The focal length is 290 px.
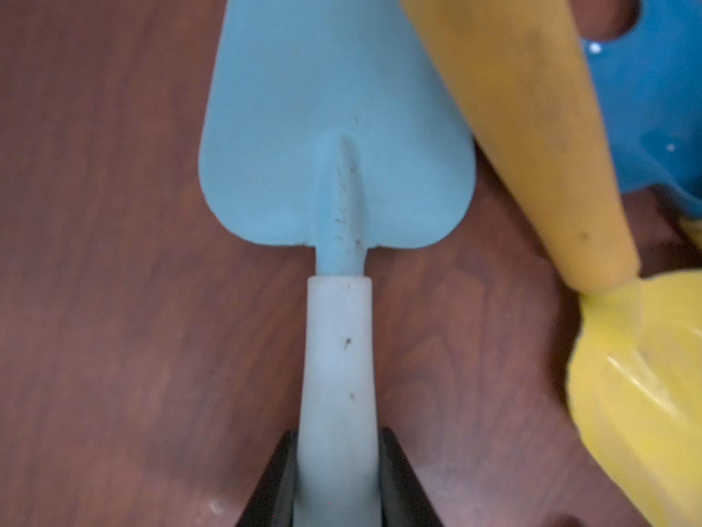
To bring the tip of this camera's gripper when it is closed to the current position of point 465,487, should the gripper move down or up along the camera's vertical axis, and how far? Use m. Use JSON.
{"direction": "down", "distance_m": 0.018}

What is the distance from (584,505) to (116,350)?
0.17 metres

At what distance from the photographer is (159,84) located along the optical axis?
9.1cm

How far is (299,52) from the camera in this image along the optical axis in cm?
9.2

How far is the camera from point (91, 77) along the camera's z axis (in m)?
0.09

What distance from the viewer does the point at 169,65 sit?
0.09 m

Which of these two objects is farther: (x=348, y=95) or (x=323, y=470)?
(x=348, y=95)

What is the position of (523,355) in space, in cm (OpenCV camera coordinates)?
(5.7, 2.9, 9.9)

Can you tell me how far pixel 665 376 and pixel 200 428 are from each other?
0.15 metres

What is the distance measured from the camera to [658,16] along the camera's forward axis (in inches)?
3.64

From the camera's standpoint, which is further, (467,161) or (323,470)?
(467,161)

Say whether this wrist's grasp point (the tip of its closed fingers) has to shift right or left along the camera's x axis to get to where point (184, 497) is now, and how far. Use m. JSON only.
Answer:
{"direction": "left", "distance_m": 0.051}

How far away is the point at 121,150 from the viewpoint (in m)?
0.09

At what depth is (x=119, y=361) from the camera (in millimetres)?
92

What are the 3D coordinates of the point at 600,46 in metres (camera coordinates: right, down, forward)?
(0.075, -0.061, 0.094)

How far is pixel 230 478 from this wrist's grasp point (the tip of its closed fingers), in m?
0.04

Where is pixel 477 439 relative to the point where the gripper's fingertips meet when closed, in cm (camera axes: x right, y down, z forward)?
(4.6, 0.2, 0.5)

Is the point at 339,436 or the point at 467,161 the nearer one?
the point at 339,436

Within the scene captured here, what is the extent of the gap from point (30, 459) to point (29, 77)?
114 millimetres

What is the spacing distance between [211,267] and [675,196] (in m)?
0.14

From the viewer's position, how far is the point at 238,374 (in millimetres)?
94

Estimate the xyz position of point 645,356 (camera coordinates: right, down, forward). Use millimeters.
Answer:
(94, 28, 98)

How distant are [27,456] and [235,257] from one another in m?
0.09

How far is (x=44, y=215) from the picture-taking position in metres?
0.09
